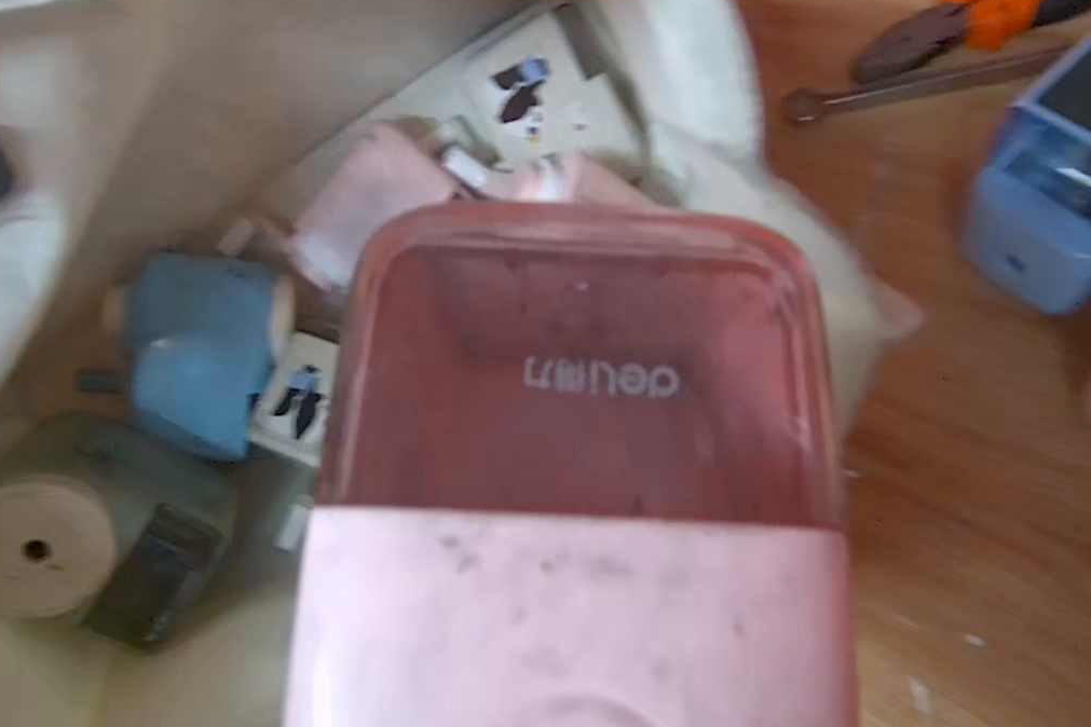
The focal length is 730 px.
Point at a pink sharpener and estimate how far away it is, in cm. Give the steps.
Position in the image: (566, 606)
Endpoints: (298, 602), (847, 602)
Apparent size = 847 − 298 = 549 px
Real size ≈ 5.0 cm
Depth = focal length × real size ÷ apparent size = 730 × 5.0 ÷ 549 = 6.6 cm
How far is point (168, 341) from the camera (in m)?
0.317
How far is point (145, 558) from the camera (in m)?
0.270
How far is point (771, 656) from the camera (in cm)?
6.4
